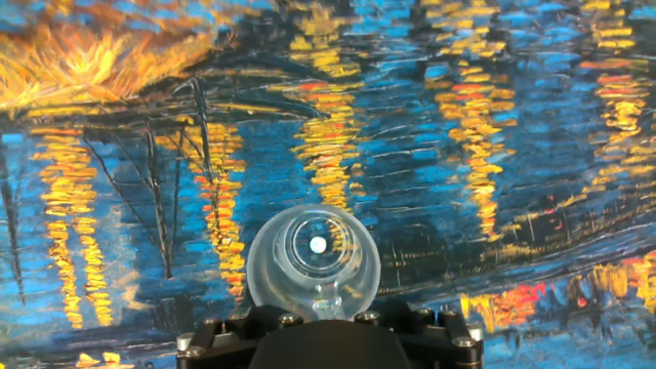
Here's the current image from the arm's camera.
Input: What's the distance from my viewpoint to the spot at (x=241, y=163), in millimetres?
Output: 447 mm or so.
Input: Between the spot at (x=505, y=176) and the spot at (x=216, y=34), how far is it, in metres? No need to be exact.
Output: Roughly 0.31 m in a straight line.
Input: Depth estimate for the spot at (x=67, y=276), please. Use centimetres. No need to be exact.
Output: The spot at (x=67, y=276) sits about 45 cm away.
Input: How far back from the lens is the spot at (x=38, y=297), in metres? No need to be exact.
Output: Approximately 0.45 m.
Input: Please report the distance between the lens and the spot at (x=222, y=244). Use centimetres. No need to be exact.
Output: Around 45 cm.
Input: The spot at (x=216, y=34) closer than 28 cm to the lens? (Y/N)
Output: N.
